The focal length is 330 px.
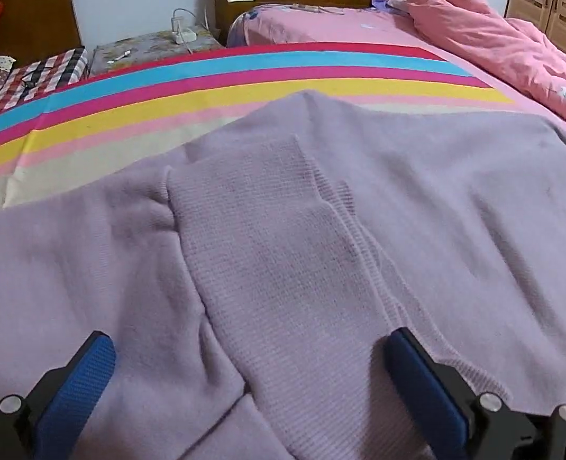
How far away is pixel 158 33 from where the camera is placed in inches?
45.27

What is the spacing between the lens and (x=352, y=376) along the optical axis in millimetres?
99

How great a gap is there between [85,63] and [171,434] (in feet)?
4.257

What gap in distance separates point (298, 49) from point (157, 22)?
1164mm

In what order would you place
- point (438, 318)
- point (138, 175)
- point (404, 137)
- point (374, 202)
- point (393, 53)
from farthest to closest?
point (393, 53) → point (404, 137) → point (374, 202) → point (138, 175) → point (438, 318)

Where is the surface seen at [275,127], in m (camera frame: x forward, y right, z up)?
(0.205, -0.004, 0.066)

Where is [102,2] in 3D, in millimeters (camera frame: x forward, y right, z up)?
(970, -720, 975)

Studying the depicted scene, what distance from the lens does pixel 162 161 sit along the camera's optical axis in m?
0.179

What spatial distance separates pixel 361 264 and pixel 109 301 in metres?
0.101

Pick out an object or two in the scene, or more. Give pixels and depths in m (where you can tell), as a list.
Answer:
- pants (306, 226): 0.128 m
- blanket (146, 92): 0.285 m
- bed (331, 28): 0.879 m
- quilt (517, 51)
- nightstand (146, 48): 1.005 m

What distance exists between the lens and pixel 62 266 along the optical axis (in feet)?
0.423

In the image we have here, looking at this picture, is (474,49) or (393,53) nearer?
(393,53)

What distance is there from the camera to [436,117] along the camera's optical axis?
0.845ft

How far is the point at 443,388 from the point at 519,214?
17.4cm

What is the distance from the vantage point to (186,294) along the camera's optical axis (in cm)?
11.3

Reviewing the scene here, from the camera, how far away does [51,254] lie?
133mm

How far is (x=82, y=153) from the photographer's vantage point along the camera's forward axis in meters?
0.212

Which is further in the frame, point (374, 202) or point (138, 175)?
point (374, 202)
